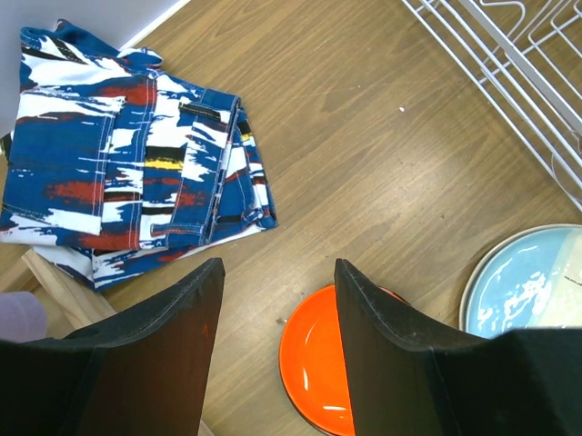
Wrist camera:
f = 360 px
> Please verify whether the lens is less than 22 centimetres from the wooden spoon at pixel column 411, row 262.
There isn't a wooden spoon in this view.
> Please compute the straight-line distance between pixel column 566, row 247 and the patterned cloth at pixel column 127, row 163. A rough figure will do. Reply in plain English.
Best guess: 46 centimetres.
> depth check: pixel column 419, row 339 beyond the orange-red bowl?
No
